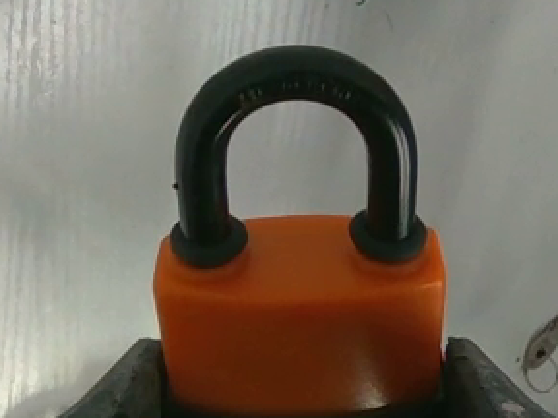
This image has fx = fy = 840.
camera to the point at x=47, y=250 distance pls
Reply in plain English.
Roughly 9.5 inches from the viewpoint.
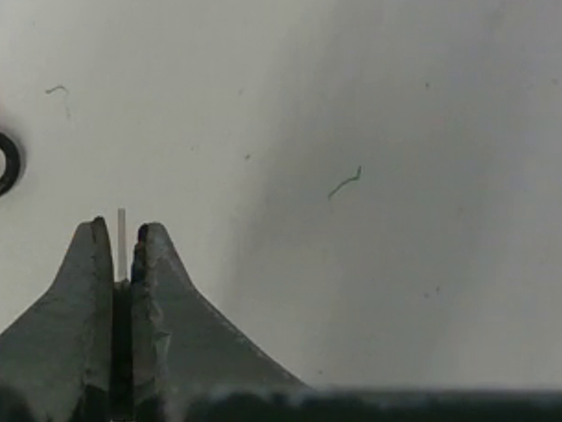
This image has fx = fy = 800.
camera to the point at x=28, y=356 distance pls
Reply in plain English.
Roughly 3.3 inches from the viewpoint.
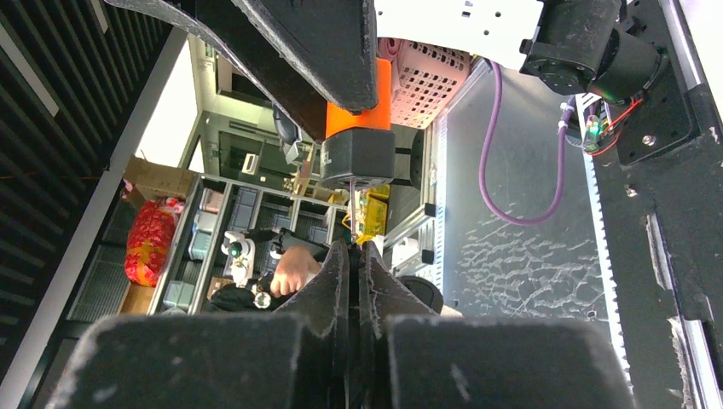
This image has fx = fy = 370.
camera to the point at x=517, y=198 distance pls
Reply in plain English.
Roughly 21.6 inches from the viewpoint.
